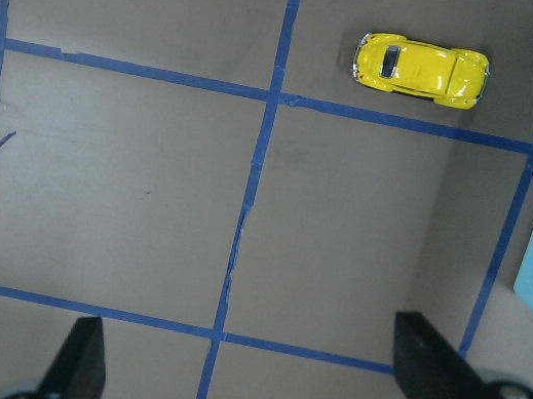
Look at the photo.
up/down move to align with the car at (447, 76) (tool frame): 99mm up
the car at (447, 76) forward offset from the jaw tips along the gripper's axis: 229mm
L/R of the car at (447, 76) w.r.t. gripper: right
